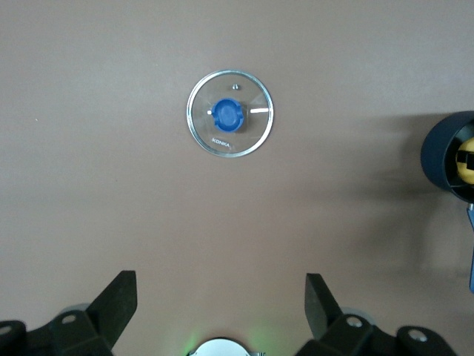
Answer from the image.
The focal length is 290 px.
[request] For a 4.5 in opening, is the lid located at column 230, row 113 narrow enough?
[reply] No
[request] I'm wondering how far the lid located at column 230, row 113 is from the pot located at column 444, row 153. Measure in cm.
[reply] Roughly 38 cm
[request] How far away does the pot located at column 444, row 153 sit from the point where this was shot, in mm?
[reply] Roughly 496 mm
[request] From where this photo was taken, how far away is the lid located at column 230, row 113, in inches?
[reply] Roughly 21 in
